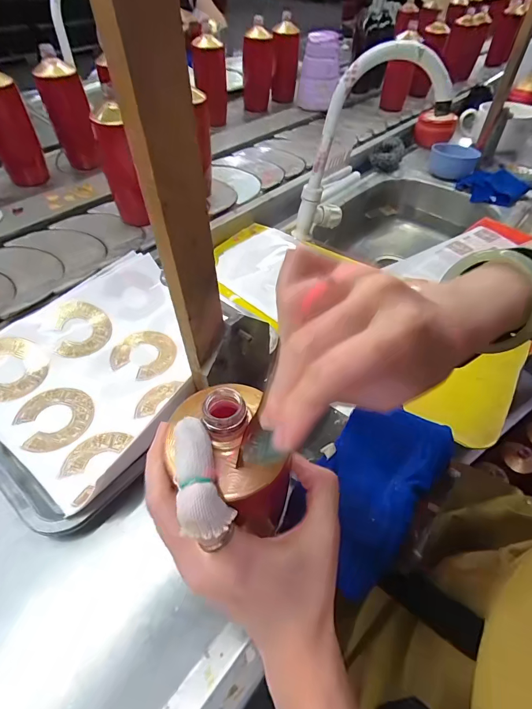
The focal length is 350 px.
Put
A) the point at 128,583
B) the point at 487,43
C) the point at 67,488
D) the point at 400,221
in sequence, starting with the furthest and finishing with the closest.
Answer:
the point at 487,43 → the point at 400,221 → the point at 67,488 → the point at 128,583

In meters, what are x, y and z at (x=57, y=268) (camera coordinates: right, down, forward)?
(-0.337, -0.139, 0.570)

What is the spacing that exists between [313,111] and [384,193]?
40.0 cm

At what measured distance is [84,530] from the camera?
333 mm

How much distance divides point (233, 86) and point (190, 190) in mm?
1345

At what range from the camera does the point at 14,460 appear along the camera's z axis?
14.65 inches

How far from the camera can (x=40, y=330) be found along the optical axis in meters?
0.467

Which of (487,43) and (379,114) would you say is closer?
(379,114)

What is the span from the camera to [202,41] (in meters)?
0.839

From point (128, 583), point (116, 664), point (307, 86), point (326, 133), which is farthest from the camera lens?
point (307, 86)

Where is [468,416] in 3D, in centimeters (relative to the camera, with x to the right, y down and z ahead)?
(24.2, 7.4, 42.2)

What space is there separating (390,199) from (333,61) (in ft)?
1.437

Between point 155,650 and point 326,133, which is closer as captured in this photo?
point 155,650

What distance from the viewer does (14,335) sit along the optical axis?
1.485 feet

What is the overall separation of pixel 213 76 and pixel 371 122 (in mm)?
477

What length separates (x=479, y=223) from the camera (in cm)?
70.3

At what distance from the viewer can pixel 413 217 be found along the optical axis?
2.988 ft

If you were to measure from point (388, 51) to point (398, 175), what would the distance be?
430mm

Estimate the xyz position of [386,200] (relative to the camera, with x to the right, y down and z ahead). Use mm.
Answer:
(307, -392, 899)

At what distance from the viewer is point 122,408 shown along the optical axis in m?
0.423

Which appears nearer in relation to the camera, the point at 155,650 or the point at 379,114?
the point at 155,650

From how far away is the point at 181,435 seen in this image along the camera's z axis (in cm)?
19.4

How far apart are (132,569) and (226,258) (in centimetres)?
48.4
